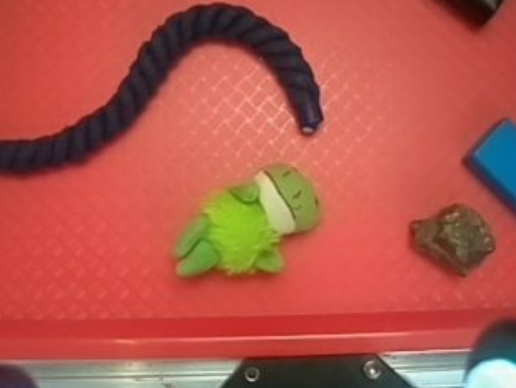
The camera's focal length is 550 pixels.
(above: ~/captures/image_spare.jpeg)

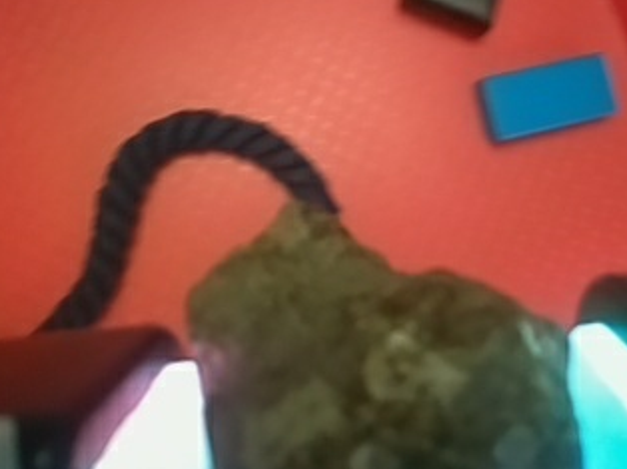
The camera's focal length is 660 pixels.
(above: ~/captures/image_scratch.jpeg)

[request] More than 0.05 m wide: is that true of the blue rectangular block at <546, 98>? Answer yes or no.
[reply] No.
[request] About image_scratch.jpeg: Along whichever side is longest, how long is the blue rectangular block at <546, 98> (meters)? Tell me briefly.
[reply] At its longest, the blue rectangular block at <546, 98> measures roughly 0.061 m.
